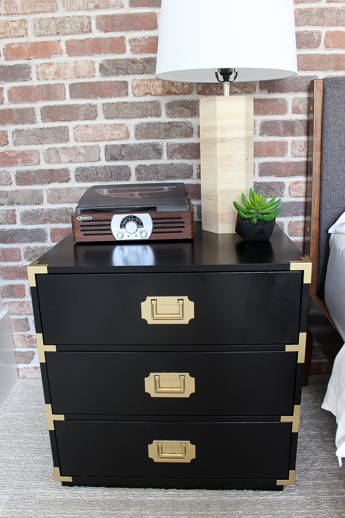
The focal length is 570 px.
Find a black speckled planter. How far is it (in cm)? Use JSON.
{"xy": [254, 229], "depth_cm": 149.9}
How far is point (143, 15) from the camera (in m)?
1.701
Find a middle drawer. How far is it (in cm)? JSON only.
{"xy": [184, 382], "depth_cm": 144.4}
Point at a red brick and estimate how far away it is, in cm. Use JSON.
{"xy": [127, 22], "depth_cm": 170.8}
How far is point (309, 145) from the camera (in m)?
1.769
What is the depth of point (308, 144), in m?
1.777
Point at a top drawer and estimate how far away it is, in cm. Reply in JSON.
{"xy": [207, 292], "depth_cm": 137.9}
